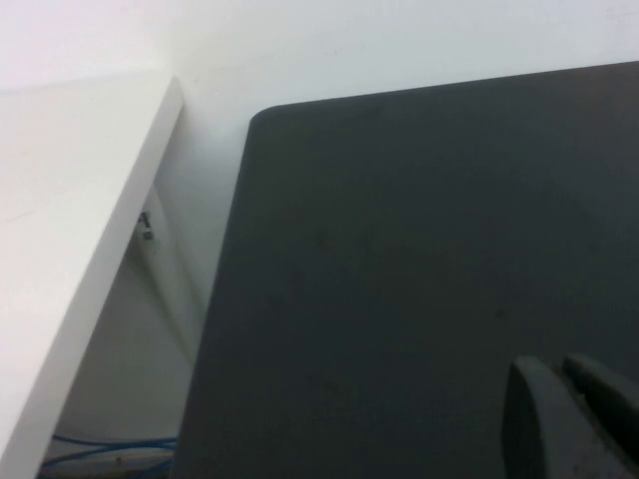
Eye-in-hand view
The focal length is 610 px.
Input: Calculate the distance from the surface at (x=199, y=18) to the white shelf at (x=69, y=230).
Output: approx. 25.1 centimeters
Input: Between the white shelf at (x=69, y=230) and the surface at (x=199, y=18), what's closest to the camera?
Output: the white shelf at (x=69, y=230)
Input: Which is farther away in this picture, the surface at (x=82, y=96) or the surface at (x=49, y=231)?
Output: the surface at (x=82, y=96)
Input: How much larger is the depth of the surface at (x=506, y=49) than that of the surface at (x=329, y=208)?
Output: approx. 12.1 centimeters
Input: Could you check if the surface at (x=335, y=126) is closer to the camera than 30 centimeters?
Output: no
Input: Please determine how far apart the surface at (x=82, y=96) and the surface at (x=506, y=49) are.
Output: approx. 45.0 centimeters
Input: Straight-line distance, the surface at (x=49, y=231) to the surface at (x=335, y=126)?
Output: approx. 27.9 centimeters
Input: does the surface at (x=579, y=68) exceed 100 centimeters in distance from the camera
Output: no
